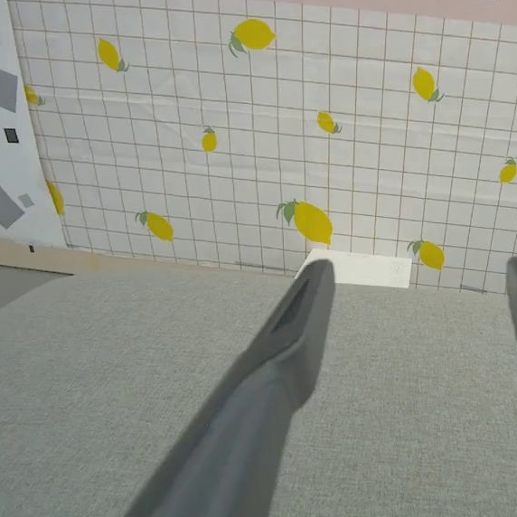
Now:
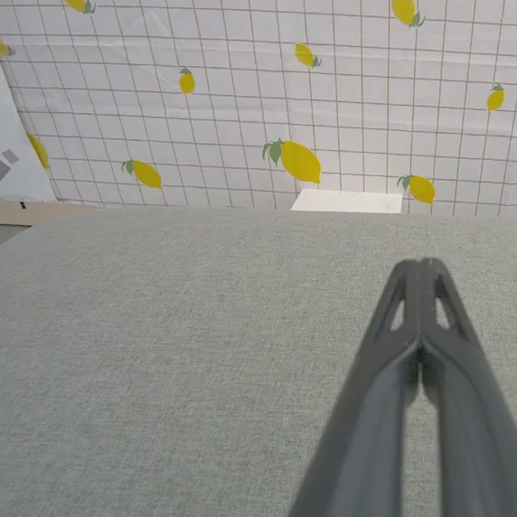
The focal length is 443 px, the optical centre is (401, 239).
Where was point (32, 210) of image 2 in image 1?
[40, 254]
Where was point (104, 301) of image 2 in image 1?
[116, 376]
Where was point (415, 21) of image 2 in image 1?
[434, 96]
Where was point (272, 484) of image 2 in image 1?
out of view
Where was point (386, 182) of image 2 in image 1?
[396, 246]
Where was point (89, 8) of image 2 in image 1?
[123, 67]
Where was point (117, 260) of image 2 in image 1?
[132, 330]
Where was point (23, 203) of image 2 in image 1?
[32, 247]
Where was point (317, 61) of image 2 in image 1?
[338, 128]
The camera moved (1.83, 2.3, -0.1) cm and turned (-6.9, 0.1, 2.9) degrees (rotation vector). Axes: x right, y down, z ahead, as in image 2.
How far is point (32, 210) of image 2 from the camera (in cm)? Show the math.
In image 1: (40, 254)
Lens distortion: too large to triangulate
Depth ≈ 99.4 cm
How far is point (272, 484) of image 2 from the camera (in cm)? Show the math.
In image 1: out of view, so can't triangulate
Depth ≈ 19.4 cm
